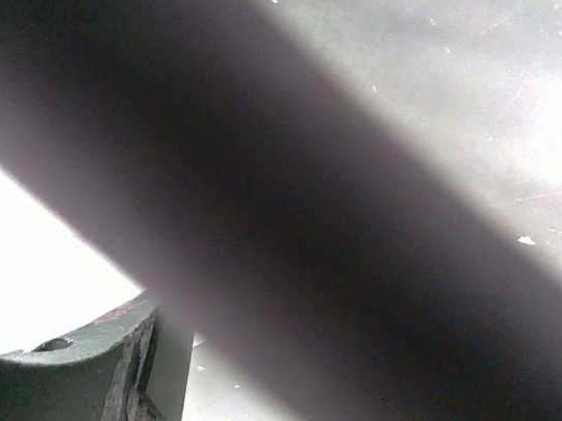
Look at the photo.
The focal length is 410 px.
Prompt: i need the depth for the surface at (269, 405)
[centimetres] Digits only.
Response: 16.6

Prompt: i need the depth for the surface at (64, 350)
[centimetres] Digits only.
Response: 6.5

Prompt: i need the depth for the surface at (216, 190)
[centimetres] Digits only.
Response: 14.7

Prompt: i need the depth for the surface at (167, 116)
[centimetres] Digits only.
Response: 14.1

